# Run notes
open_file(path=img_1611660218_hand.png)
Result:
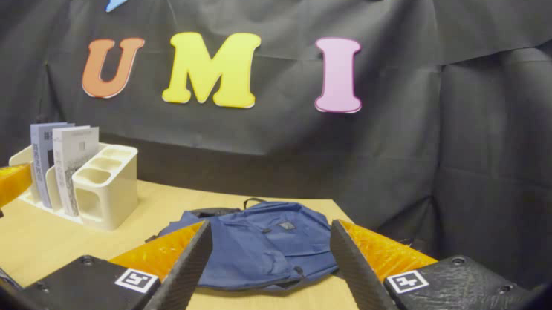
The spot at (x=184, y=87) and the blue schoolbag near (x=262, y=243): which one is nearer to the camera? The blue schoolbag near (x=262, y=243).
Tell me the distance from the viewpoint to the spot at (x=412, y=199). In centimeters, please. 81.0 centimetres.
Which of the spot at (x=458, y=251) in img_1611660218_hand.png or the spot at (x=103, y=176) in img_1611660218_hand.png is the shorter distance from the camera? The spot at (x=103, y=176) in img_1611660218_hand.png.
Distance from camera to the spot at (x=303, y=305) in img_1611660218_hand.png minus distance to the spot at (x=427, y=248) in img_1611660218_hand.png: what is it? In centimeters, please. -45.8 centimetres.
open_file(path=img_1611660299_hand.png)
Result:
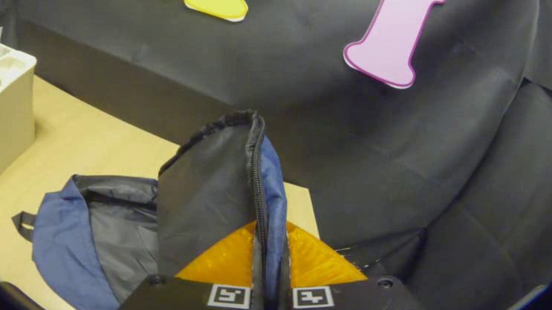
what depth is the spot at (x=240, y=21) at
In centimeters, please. 40.7 centimetres.
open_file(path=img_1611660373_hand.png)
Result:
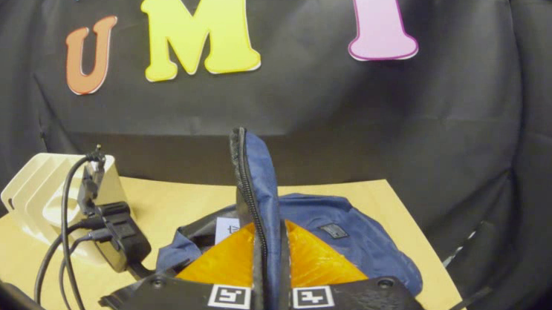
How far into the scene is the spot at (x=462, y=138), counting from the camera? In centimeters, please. 49.3 centimetres.
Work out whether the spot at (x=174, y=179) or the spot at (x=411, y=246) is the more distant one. The spot at (x=174, y=179).
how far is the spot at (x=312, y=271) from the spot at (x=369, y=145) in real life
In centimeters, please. 53.1 centimetres.
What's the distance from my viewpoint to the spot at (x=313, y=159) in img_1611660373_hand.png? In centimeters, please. 61.1 centimetres.
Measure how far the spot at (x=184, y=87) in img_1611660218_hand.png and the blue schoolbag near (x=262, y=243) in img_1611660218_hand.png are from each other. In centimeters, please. 67.1 centimetres.
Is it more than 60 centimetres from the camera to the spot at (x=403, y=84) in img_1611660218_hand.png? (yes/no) Yes.
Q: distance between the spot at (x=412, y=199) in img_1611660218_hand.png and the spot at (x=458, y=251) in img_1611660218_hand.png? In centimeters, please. 30.7 centimetres.
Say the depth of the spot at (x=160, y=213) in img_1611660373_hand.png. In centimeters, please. 54.9 centimetres.
